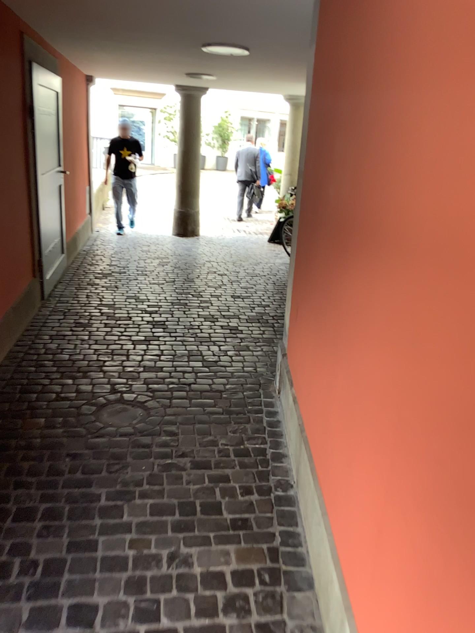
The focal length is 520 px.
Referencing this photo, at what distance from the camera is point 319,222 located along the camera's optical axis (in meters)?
2.05

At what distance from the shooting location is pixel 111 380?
120 inches

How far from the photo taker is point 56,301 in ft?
14.7

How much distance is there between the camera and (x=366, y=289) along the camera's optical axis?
1383mm

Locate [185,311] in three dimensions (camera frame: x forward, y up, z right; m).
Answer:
(4.47, -0.02, -0.43)

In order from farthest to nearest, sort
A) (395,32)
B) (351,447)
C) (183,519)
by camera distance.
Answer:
(183,519) > (351,447) > (395,32)

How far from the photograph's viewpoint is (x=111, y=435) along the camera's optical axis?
2.49m

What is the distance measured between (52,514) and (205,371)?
1.49 meters

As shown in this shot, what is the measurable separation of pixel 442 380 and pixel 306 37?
10.7 ft

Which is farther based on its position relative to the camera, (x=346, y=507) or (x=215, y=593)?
(x=215, y=593)

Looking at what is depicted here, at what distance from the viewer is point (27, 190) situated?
369 centimetres

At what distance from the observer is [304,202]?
7.15ft

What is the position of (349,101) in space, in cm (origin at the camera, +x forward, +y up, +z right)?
(167, 66, 36)

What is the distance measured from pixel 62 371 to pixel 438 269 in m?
2.67

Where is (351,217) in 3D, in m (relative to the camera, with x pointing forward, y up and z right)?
(1.56, 0.27, 0.34)

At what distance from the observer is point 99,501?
2027 mm

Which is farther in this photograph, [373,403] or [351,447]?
[351,447]

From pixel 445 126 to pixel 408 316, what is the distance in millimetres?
358

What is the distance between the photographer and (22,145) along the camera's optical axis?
11.7ft

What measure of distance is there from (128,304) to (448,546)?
3992 millimetres

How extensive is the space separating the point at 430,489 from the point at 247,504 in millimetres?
1341

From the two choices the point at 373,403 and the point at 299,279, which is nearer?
the point at 373,403

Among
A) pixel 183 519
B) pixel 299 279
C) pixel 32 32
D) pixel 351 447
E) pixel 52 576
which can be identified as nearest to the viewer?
pixel 351 447
